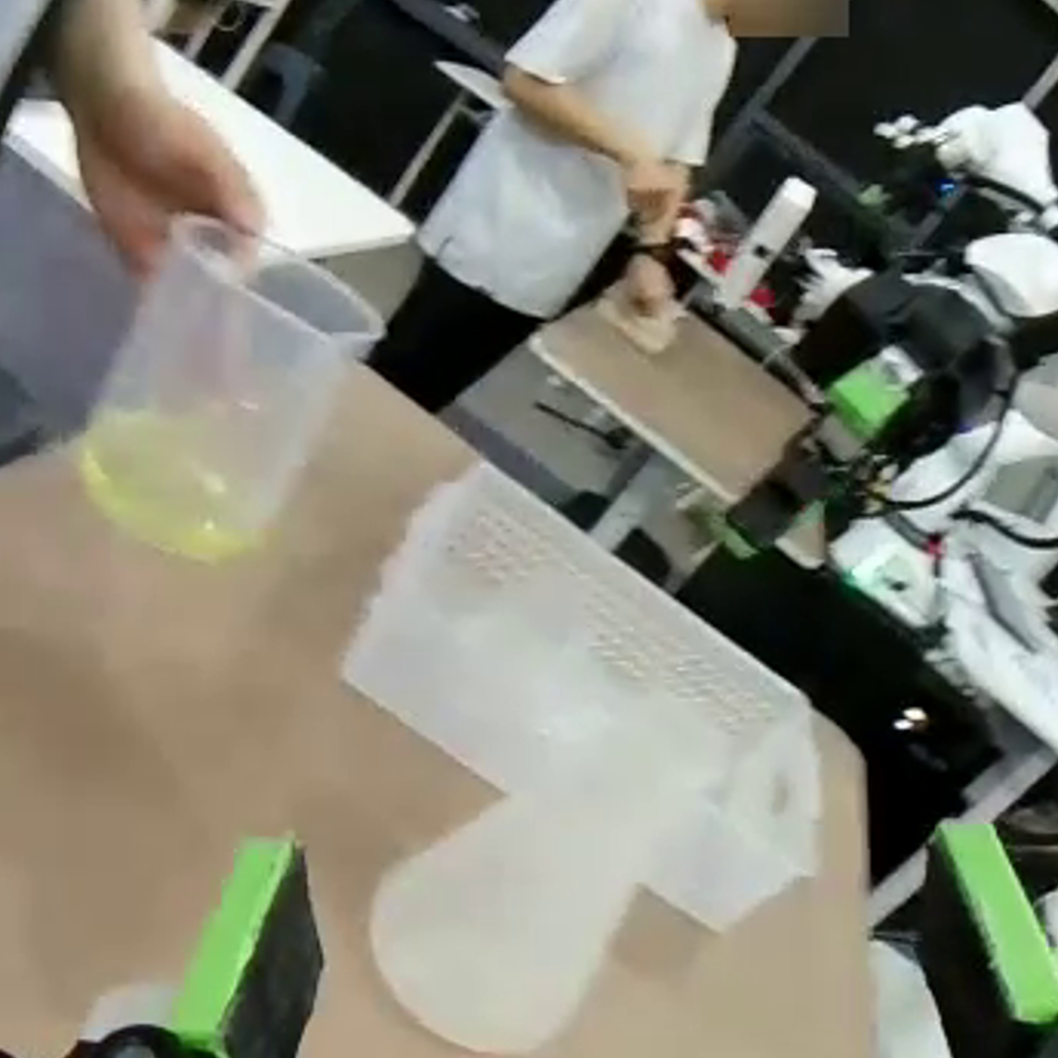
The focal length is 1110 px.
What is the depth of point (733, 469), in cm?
187.6
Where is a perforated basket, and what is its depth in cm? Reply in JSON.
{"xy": [499, 607], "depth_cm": 75.7}
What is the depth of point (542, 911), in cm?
42.2
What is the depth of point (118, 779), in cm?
42.7
